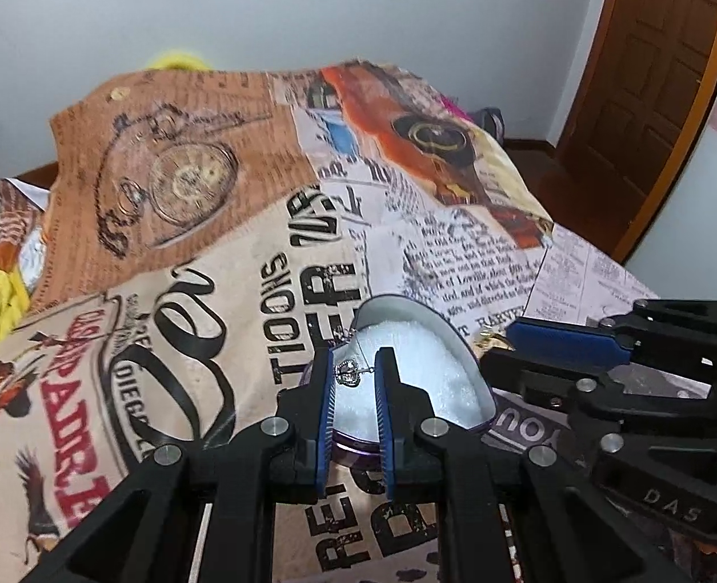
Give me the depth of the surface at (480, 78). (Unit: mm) ~1413 mm
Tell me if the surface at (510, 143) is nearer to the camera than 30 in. nope
